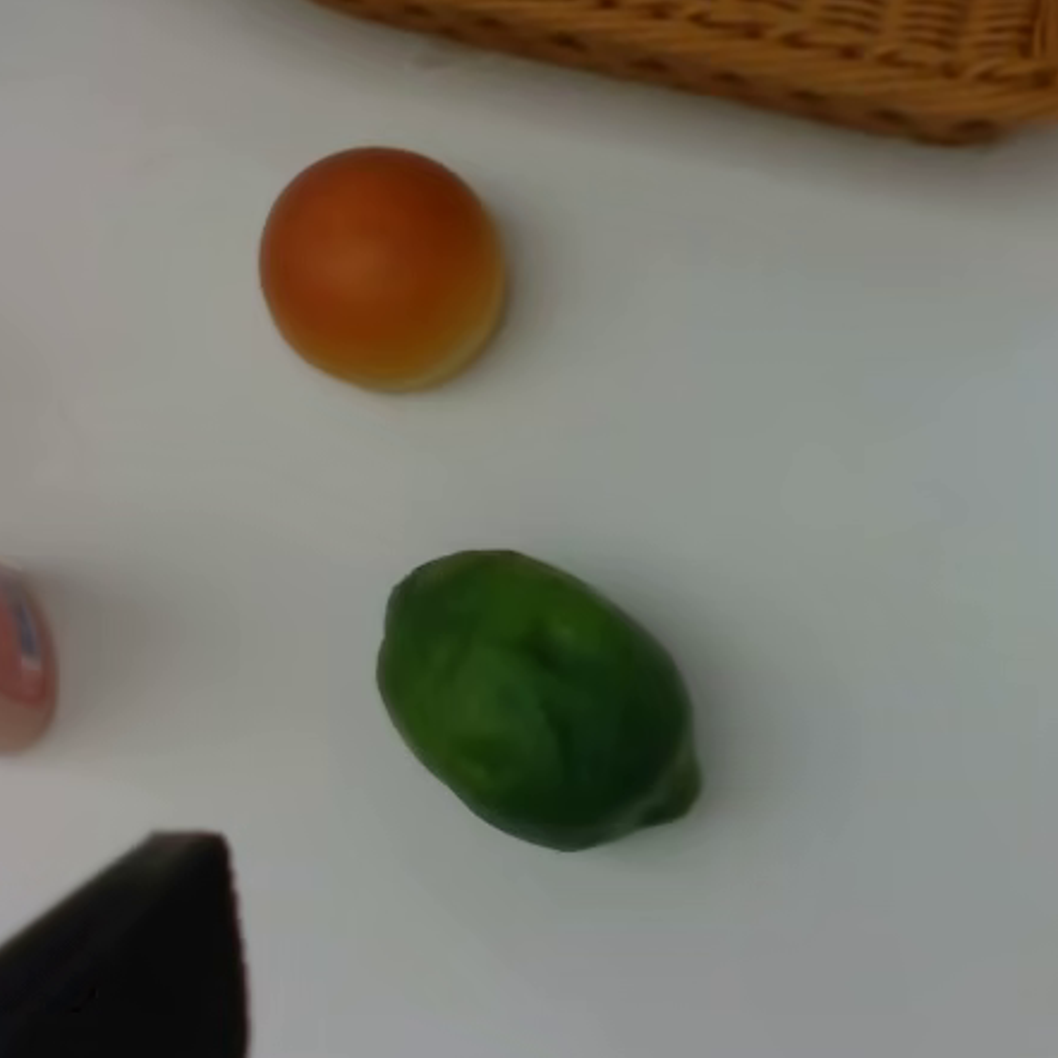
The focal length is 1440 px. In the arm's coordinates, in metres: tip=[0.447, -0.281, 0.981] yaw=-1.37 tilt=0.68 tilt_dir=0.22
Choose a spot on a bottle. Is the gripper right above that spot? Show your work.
Bottle: at (1, 661)
Going straight down, the gripper lands at: (742, 935)
Offset right in the image ≈ -0.184 m
Offset up in the image ≈ 0.066 m
Image right, in the arm's axes = (cos(yaw), sin(yaw)) = (cos(-1.37), sin(-1.37)) = (0.199, -0.980)
Image up, in the arm's axes = (-sin(yaw), cos(yaw)) = (0.980, 0.199)
Move = offset right · image right + offset up · image up = -0.184 · (0.199, -0.980) + 0.066 · (0.980, 0.199) = (0.028, 0.193) m
Goal = tip + move = (0.447, -0.281) + (0.028, 0.193) = (0.475, -0.088) m
Distance to move = √(0.028² + 0.193²) = 0.195 m
Lined up (within 0.02 m)? 0.195 ≥ 0.02, so no
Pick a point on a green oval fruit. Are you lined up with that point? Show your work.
Green oval fruit: at (527, 690)
Going straight down, the gripper lands at: (742, 935)
Offset right in the image ≈ -0.048 m
Offset up in the image ≈ 0.052 m
Image right, in the arm's axes = (cos(yaw), sin(yaw)) = (cos(-1.37), sin(-1.37)) = (0.199, -0.980)
Image up, in the arm's axes = (-sin(yaw), cos(yaw)) = (0.980, 0.199)
Move = offset right · image right + offset up · image up = -0.048 · (0.199, -0.980) + 0.052 · (0.980, 0.199) = (0.041, 0.057) m
Goal = tip + move = (0.447, -0.281) + (0.041, 0.057) = (0.488, -0.224) m
Distance to move = √(0.041² + 0.057²) = 0.070 m
Lined up (within 0.02 m)? 0.070 ≥ 0.02, so no
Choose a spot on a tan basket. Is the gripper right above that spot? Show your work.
Tan basket: at (611, 8)
Going straight down, the gripper lands at: (742, 935)
Offset right in the image ≈ -0.032 m
Offset up in the image ≈ 0.232 m
Image right, in the arm's axes = (cos(yaw), sin(yaw)) = (cos(-1.37), sin(-1.37)) = (0.199, -0.980)
Image up, in the arm's axes = (-sin(yaw), cos(yaw)) = (0.980, 0.199)
Move = offset right · image right + offset up · image up = -0.032 · (0.199, -0.980) + 0.232 · (0.980, 0.199) = (0.221, 0.078) m
Goal = tip + move = (0.447, -0.281) + (0.221, 0.078) = (0.668, -0.203) m
Distance to move = √(0.221² + 0.078²) = 0.234 m
Lined up (within 0.02 m)? 0.234 ≥ 0.02, so no
